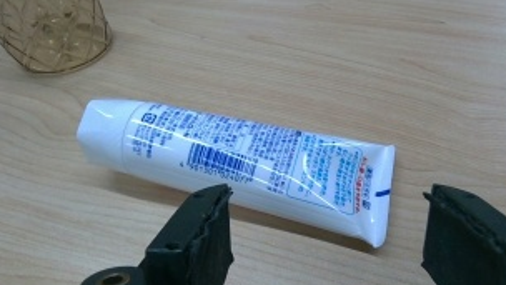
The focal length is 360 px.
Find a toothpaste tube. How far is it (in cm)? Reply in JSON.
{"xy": [237, 165], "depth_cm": 16.7}
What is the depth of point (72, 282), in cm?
16.4
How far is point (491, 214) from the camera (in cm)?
8.2
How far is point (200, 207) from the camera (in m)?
0.089
